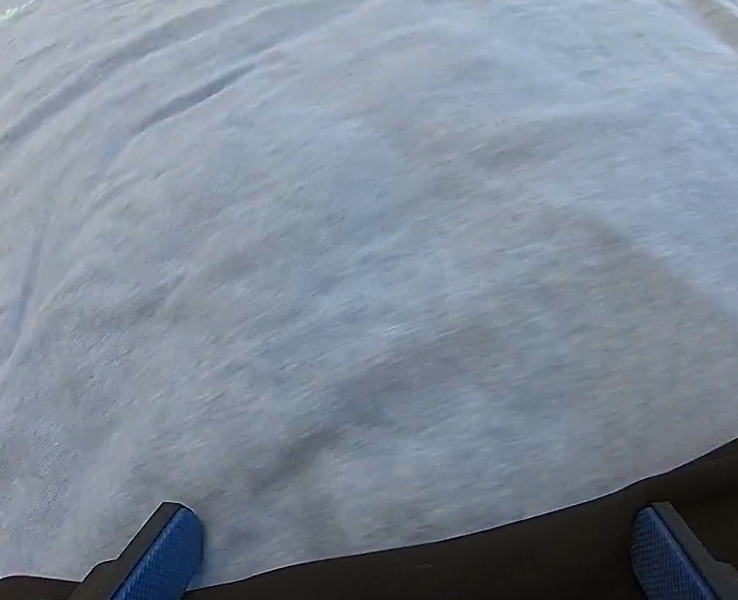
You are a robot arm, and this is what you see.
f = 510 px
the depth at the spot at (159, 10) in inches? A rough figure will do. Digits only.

10

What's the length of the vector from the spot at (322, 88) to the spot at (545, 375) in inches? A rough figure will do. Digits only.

5

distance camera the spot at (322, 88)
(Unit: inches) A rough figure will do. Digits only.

7

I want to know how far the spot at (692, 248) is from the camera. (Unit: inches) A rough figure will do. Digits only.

5

